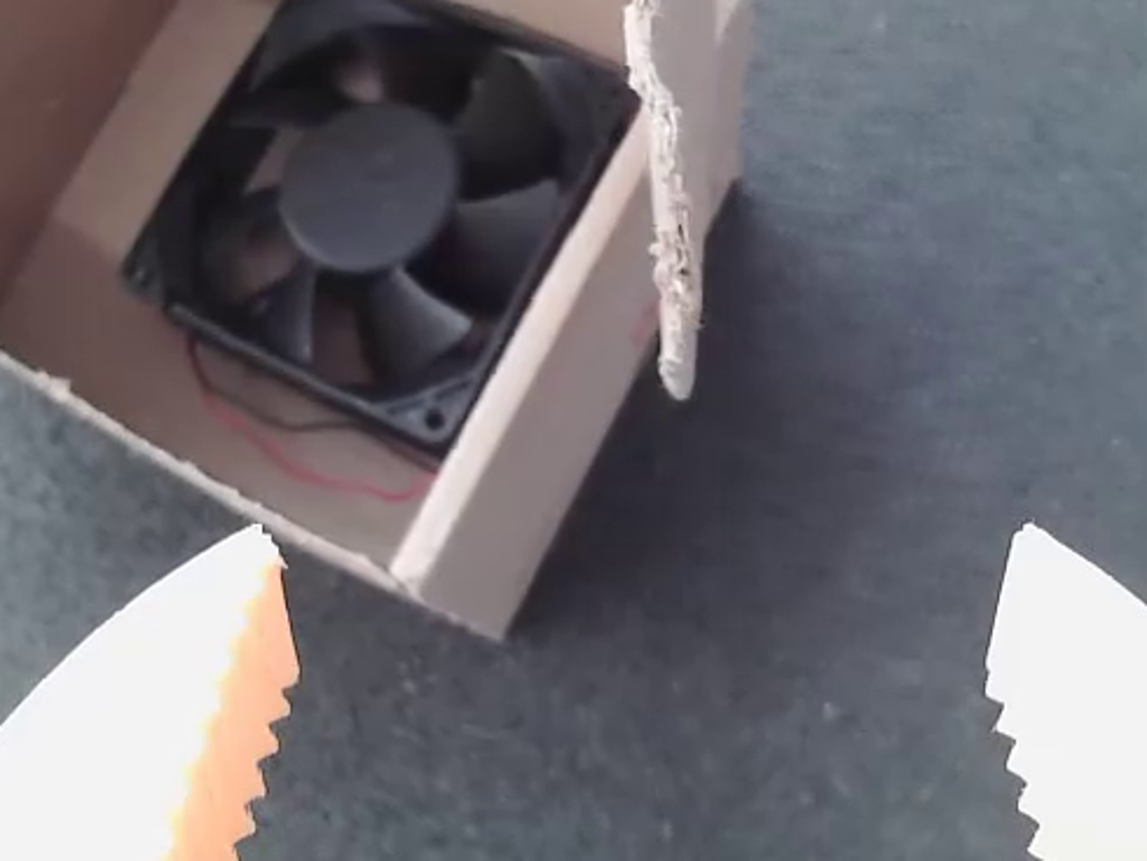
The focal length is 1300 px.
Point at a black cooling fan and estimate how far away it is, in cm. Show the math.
Pixel: (356, 230)
Edge pixels: (275, 373), (477, 15)
Size in the image = sqrt((477 - 275)**2 + (373 - 15)**2) = 411 px
Physical size ~ 9.5 cm
Distance = focal length * physical size / size in the image = 1300 * 9.5 / 411 = 30.0 cm
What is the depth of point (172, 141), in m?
0.326
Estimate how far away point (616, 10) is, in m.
0.269
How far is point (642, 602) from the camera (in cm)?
28.4
